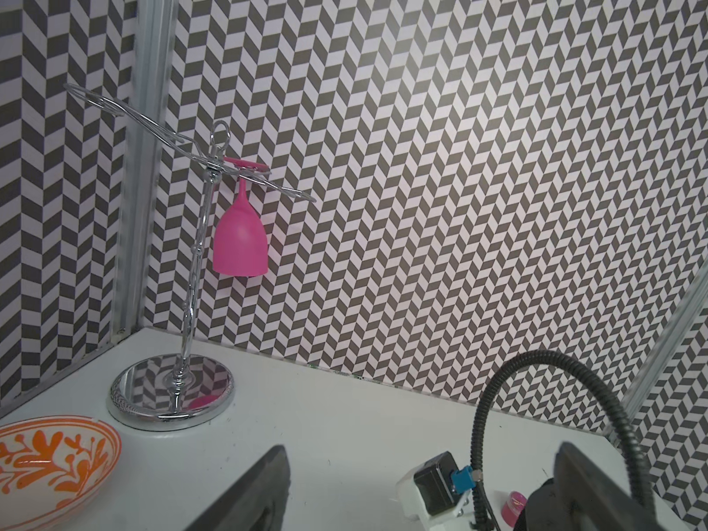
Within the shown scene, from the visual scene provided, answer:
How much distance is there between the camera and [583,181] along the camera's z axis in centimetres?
52.9

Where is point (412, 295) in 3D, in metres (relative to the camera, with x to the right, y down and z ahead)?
(0.128, 0.061, 0.612)

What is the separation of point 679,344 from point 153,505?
41.09 inches

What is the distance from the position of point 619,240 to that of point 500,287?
27.4 cm

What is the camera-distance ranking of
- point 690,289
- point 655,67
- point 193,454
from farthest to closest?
point 690,289 > point 655,67 > point 193,454

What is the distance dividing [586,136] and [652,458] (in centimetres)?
73.2

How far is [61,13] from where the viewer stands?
416 mm

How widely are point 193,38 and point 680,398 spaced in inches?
46.12

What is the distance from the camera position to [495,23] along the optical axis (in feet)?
1.545

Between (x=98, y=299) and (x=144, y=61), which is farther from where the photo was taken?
(x=98, y=299)

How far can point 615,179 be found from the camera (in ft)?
1.718

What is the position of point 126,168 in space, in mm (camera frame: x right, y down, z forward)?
(-341, -136, 541)

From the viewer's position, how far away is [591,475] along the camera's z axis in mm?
63

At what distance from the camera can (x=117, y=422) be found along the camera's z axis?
438mm

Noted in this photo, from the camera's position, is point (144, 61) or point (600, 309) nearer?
point (144, 61)

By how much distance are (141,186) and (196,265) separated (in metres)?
0.191

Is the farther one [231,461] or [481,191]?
[481,191]

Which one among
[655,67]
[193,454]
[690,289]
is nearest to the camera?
[193,454]

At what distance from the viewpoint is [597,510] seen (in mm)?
56

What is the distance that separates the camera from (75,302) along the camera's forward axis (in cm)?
52.2

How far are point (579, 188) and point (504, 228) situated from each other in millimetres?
164

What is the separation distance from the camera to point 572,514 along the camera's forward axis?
6.6 cm

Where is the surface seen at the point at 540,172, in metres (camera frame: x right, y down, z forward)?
(0.362, -0.169, 0.530)
